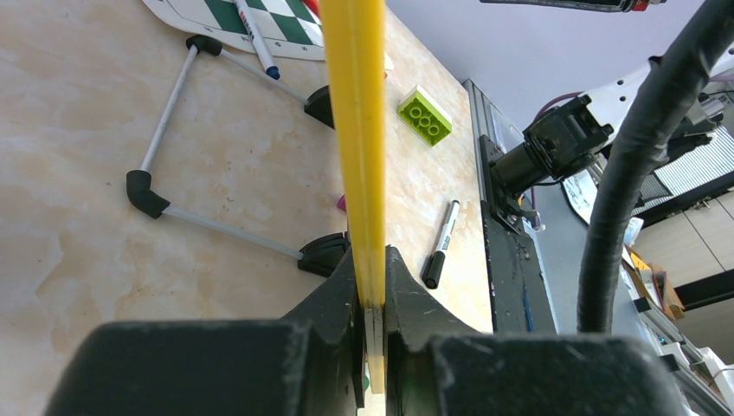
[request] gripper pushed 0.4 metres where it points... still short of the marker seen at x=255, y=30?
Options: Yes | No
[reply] No
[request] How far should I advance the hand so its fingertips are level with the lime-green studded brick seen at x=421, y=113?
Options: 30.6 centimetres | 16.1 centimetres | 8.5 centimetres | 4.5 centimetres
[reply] 30.6 centimetres
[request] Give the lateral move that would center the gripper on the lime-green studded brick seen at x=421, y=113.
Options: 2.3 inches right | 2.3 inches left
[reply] 2.3 inches right
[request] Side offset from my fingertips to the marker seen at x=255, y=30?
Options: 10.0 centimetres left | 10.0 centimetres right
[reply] 10.0 centimetres left
